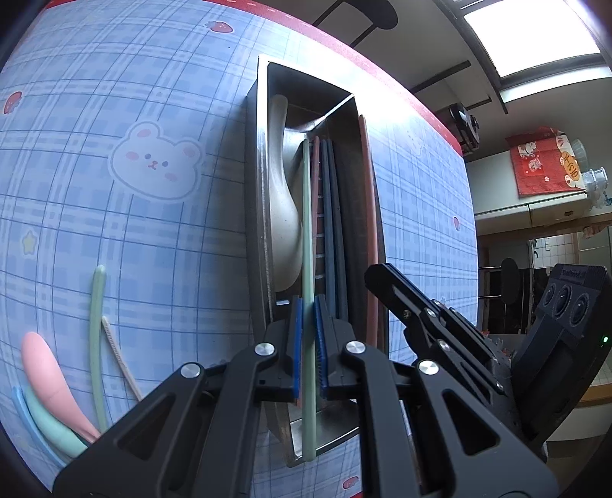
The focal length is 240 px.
Say how far the point at (402, 379) is from the point at (249, 280). (Unit: cm) Number only.
Answer: 11.0
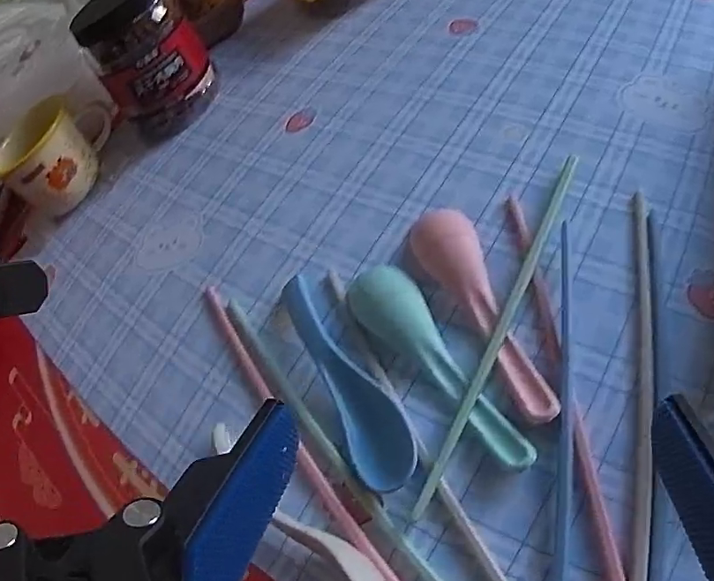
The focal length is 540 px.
Say how far the point at (549, 562) is from the point at (587, 358). (Unit: cm) Number only.
Answer: 10.2
